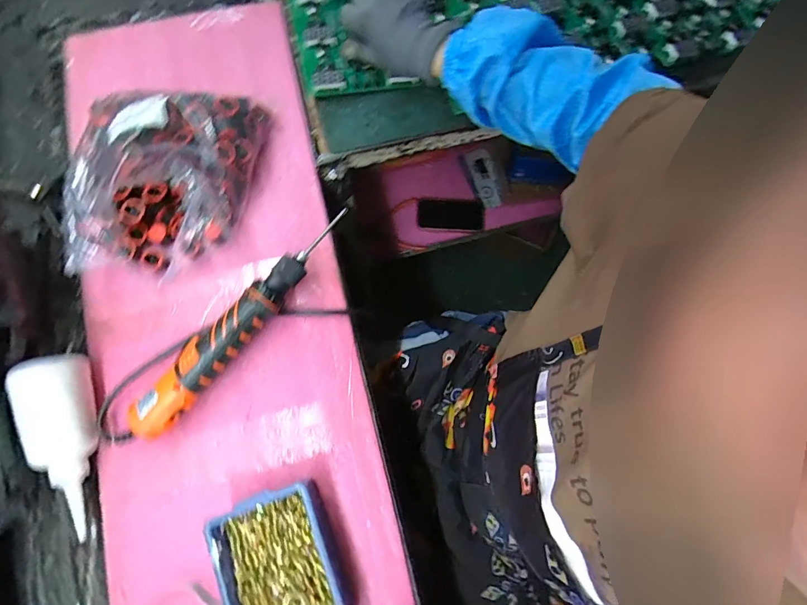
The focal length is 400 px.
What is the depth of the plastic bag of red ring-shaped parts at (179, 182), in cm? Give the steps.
Edge pixels: (65, 177), (253, 177)
Physical span ≈ 20.2 cm
Span in the image = 253 - 65 = 188 px
Depth = focal length × physical span / span in the image = 400 × 20.2 / 188 = 43.0 cm
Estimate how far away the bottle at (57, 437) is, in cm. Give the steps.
Edge pixels: (56, 354), (81, 543)
Physical span ≈ 18.6 cm
Span in the image = √((81 - 56)² + (543 - 354)²) = 191 px
Depth = focal length × physical span / span in the image = 400 × 18.6 / 191 = 39.0 cm
